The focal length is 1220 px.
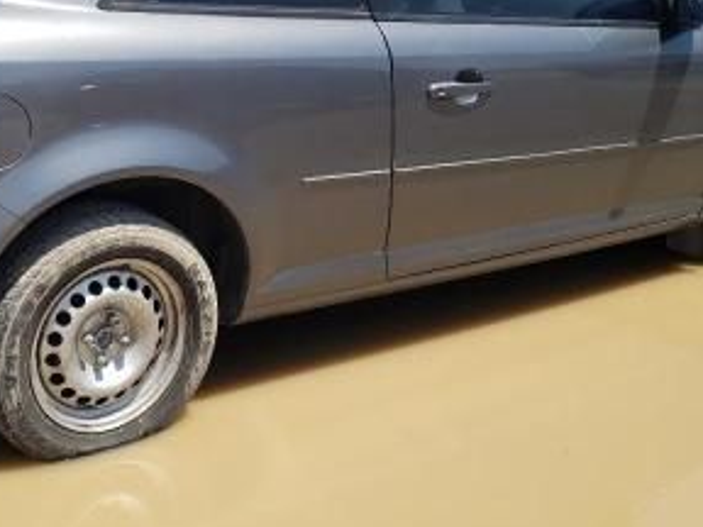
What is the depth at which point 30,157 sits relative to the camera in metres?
2.85

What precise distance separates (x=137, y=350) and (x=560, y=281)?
6.76 feet

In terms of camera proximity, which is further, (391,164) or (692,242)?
(692,242)

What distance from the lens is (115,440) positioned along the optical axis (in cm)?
329

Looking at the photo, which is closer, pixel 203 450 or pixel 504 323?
pixel 203 450

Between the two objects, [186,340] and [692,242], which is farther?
[692,242]

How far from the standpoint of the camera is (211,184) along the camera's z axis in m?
3.18

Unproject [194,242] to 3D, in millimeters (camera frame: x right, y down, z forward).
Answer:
(-437, -57, 3384)

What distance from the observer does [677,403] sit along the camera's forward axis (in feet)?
13.0

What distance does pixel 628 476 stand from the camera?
3.49 meters

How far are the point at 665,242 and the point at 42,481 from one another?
297 cm

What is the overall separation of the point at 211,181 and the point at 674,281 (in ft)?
7.73

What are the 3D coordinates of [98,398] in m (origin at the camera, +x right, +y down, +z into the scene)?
(-0.67, 0.36, 3.24)

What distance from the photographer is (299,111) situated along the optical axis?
3.30m

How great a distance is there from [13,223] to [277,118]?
2.60 ft

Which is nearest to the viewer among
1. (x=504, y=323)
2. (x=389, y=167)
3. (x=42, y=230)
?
(x=42, y=230)

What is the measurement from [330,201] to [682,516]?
1.22 meters

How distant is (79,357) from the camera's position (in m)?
3.15

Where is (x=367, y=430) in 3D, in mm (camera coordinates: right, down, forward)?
(40, 476, 3599)

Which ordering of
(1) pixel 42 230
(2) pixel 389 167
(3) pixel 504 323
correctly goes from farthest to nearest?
1. (3) pixel 504 323
2. (2) pixel 389 167
3. (1) pixel 42 230

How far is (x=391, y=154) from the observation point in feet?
11.7

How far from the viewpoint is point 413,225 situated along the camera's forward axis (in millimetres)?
3714

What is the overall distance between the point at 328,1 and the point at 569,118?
99 centimetres
